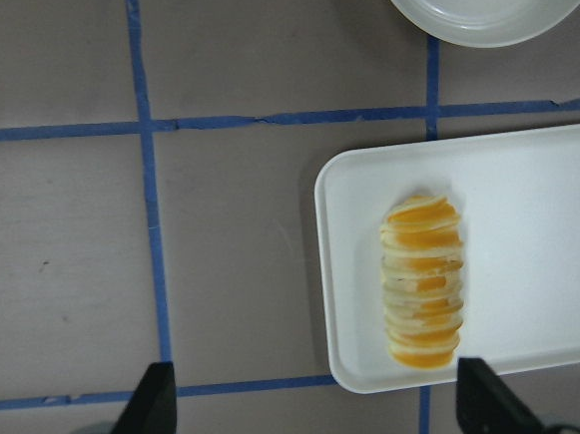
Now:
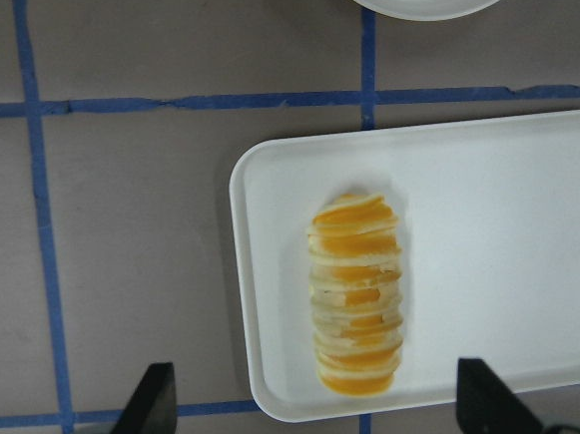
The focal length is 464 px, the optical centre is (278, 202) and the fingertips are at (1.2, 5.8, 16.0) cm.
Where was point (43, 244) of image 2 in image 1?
[152, 242]
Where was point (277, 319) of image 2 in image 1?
[351, 304]
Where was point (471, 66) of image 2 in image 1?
[521, 83]
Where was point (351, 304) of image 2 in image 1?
[422, 290]
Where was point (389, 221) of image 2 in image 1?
[453, 219]
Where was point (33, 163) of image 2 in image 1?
[145, 172]
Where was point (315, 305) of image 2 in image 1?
[388, 291]
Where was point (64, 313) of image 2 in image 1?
[168, 301]
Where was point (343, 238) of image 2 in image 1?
[416, 234]
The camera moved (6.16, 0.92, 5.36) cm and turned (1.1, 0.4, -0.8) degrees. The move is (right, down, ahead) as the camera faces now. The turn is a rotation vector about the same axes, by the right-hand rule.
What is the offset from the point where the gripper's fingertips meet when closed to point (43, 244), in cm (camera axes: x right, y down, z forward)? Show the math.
Match in image 1: (152, 242)
Lens distortion: small
Corrected for the turn = (152, 242) rotated by (-1.1, -0.4, 0.8) degrees = (148, 249)
Parallax in x = 148 − 43 = 105 px
Pixels from centre = 148 − 278 = -130 px
Depth = (focal length × move right − pixels from centre × move ahead) ÷ parallax = (464 × 6.16 − (-130) × 5.36) ÷ 105 = (2858.24 − (-696.8)) ÷ 105 = 3555.04 ÷ 105 = 33.9 cm
Right of the camera = (x − centre x) × depth ÷ focal length = (43 − 278) × 33.9 ÷ 464 = -17.2 cm
Down from the camera = (y − centre y) × depth ÷ focal length = (244 − 202) × 33.9 ÷ 464 = 3.1 cm
Offset = (right, down, depth) − fingertips = (-17.2, 3.1, 33.9) − (1.2, 5.8, 16.0) = (-18.4, -2.7, 17.9) cm
Between the fingers? no
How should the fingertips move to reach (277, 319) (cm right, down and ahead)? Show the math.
Match in image 1: (351, 304)
Lens distortion: small
Corrected for the turn = (351, 304) rotated by (-1.1, -0.4, 0.8) degrees = (347, 314)
Parallax in x = 347 − 277 = 70 px
Pixels from centre = 347 − 278 = 69 px
Depth = (focal length × move right − pixels from centre × move ahead) ÷ parallax = (464 × 6.16 − 69 × 5.36) ÷ 70 = (2858.24 − 369.84) ÷ 70 = 2488.4 ÷ 70 = 35.5 cm
Right of the camera = (x − centre x) × depth ÷ focal length = (277 − 278) × 35.5 ÷ 464 = -0.1 cm
Down from the camera = (y − centre y) × depth ÷ focal length = (319 − 202) × 35.5 ÷ 464 = 9.0 cm
Offset = (right, down, depth) − fingertips = (-0.1, 9.0, 35.5) − (1.2, 5.8, 16.0) = (-1.3, 3.2, 19.5) cm
Between the fingers? no
